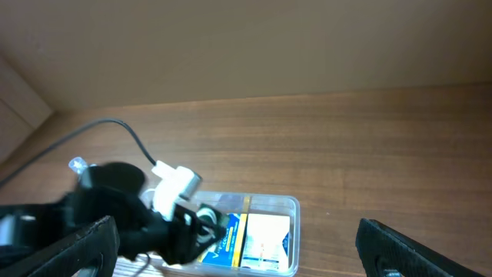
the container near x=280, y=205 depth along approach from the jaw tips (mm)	313
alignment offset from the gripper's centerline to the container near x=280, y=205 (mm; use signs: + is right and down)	70, 247
